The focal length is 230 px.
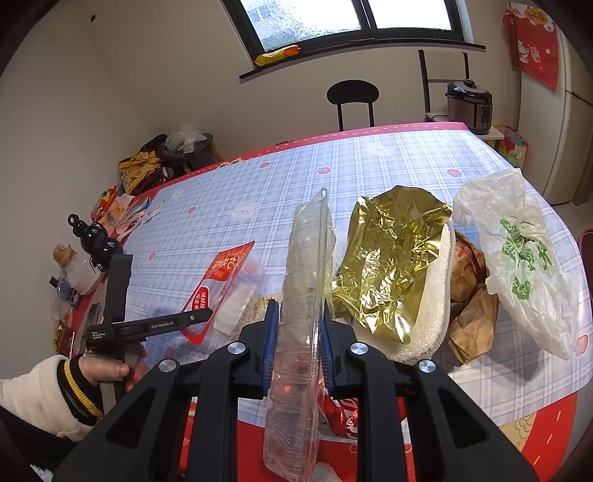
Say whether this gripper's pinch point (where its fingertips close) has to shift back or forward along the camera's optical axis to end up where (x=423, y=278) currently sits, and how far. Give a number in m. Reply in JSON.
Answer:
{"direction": "forward", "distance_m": 0.027}

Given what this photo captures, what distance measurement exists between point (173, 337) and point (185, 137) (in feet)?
3.677

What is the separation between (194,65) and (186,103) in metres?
0.255

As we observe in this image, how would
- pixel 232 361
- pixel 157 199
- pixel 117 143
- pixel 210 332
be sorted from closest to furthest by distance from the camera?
pixel 232 361 < pixel 210 332 < pixel 157 199 < pixel 117 143

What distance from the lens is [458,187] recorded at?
1.027ft

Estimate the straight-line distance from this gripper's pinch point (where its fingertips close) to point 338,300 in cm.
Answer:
7.7

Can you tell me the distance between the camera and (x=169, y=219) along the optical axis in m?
0.573

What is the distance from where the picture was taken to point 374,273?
186mm

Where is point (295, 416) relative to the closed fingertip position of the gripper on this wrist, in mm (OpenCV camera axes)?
(-1, 39, -48)

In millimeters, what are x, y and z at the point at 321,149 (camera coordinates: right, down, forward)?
(63, -235, 516)

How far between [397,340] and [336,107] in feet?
4.354

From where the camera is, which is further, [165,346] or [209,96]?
[209,96]

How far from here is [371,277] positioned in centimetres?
18.6

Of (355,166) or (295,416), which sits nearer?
(295,416)

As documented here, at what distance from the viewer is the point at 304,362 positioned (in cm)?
9.5

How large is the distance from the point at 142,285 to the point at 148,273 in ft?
0.112

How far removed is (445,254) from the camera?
176mm

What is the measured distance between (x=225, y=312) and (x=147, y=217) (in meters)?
0.571

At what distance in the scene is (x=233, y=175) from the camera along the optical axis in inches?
22.98

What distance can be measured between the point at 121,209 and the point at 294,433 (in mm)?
1061

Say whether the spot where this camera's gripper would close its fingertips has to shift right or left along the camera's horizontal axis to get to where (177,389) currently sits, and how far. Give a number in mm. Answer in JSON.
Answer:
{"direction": "left", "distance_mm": 39}

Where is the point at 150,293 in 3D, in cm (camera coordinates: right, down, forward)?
(-31.3, 10.1, 41.2)

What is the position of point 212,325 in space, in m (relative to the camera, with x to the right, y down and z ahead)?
(-0.117, 0.112, 0.293)

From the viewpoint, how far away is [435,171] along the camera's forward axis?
0.354 meters

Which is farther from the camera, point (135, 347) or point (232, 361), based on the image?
point (135, 347)

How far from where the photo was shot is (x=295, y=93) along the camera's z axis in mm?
1079

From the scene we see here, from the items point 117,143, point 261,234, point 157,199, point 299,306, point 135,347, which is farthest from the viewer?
point 117,143
